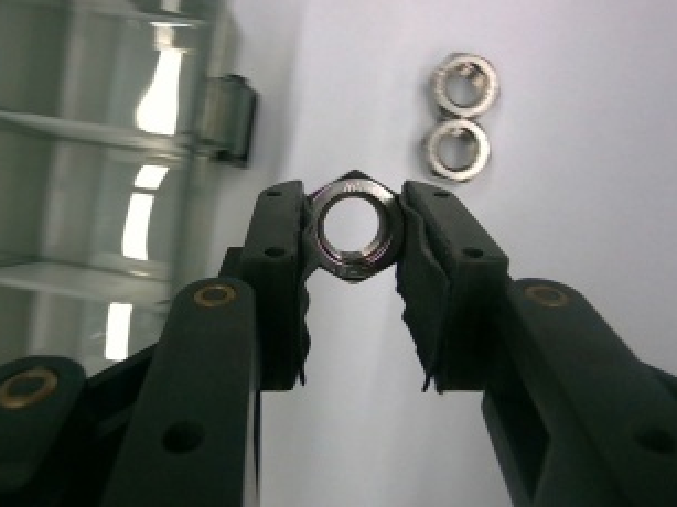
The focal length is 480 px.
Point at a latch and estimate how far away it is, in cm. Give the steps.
Pixel: (228, 115)
Endpoints: (224, 162), (234, 77)
Size in the image = sqrt((234 - 224)**2 + (162 - 77)**2) = 86 px
Real size ~ 2.6 cm
Depth = focal length * real size / size in the image = 480 * 2.6 / 86 = 14.5 cm
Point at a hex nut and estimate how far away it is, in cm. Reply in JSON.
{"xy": [356, 225], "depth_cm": 17.3}
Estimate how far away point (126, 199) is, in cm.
17.6
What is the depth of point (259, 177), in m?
0.17
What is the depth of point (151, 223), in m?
0.18
